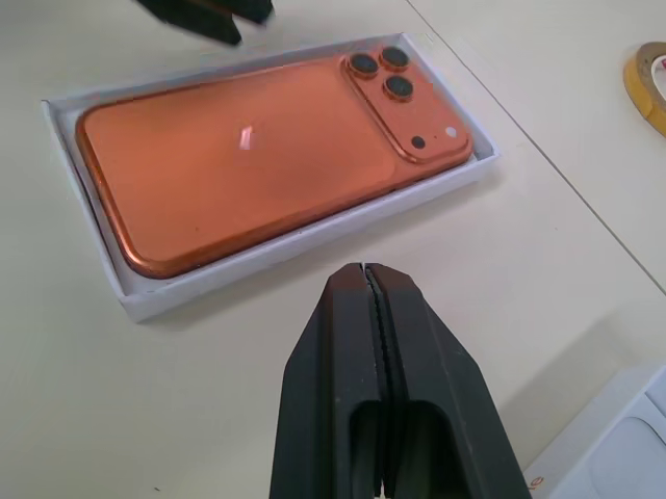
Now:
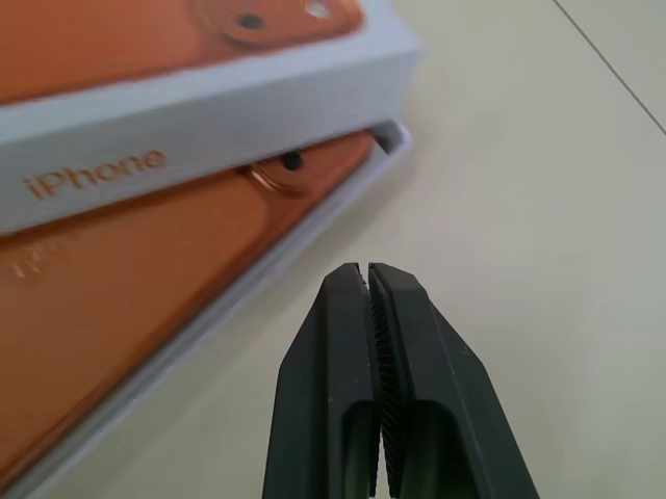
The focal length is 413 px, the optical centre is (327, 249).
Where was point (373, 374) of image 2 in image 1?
on the gripper
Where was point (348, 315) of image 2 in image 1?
on the gripper
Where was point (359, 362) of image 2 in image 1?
on the gripper
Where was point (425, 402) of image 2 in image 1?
on the gripper
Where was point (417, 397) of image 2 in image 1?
on the gripper
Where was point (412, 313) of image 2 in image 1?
on the gripper
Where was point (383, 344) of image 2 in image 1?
on the gripper
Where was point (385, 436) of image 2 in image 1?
on the gripper
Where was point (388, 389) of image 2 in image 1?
on the gripper
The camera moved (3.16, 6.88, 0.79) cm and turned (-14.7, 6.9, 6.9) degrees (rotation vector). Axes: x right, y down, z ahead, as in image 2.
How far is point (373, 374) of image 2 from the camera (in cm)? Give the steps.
In image 1: it moves with the camera, so can't triangulate
Estimated depth ≈ 6.3 cm
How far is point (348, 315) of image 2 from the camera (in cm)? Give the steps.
In image 1: it moves with the camera, so can't triangulate
Estimated depth ≈ 7.2 cm
